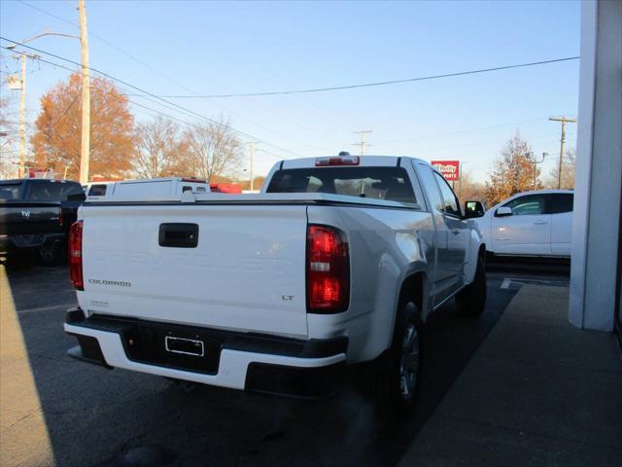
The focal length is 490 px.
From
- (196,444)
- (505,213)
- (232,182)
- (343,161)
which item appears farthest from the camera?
(232,182)

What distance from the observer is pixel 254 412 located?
371 cm

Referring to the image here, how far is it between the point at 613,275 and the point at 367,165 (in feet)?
11.3

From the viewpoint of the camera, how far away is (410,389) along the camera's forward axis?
3.54 metres

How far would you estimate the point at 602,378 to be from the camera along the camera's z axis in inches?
171

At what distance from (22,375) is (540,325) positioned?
578 centimetres

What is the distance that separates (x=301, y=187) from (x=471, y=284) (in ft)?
9.57

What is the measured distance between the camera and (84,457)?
3.05 meters

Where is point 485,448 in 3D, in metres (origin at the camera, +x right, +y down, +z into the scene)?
(1.11, 1.36, 3.15)

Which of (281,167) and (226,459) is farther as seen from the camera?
(281,167)

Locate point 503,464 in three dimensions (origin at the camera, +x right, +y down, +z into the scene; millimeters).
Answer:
(1146, 1371, 2939)

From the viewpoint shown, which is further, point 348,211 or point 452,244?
point 452,244

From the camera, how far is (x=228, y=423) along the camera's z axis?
11.5 ft

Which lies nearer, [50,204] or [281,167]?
[281,167]

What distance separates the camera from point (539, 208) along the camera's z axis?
10.5 m

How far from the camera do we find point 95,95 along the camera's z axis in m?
42.4

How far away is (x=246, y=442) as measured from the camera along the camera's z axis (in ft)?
10.6

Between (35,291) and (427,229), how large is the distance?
7.42 meters

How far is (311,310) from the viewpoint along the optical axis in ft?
8.32

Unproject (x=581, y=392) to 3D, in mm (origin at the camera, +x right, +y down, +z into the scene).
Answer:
(2216, 1301, 4051)

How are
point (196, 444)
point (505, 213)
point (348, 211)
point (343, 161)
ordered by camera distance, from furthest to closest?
point (505, 213)
point (343, 161)
point (196, 444)
point (348, 211)

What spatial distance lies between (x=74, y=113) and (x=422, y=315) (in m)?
45.5

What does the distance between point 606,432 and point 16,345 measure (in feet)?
18.4
